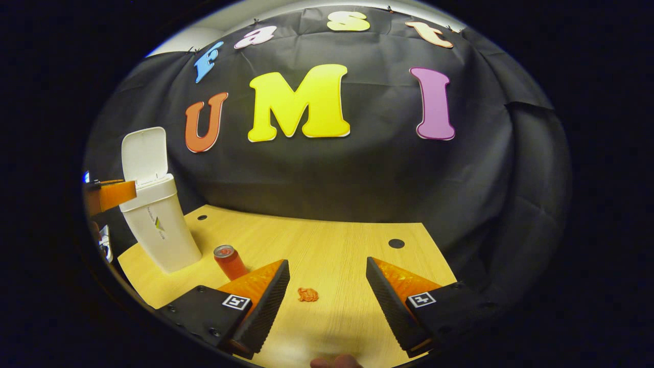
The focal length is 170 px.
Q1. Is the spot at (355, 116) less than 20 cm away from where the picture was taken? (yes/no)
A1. no

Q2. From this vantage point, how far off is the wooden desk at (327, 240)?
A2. 49.9 cm

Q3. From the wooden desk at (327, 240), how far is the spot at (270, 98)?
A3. 57.4 cm

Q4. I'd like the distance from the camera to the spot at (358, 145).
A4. 46.7 cm

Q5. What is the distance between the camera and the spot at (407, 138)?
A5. 43.2 cm

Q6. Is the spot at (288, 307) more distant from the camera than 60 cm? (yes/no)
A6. no

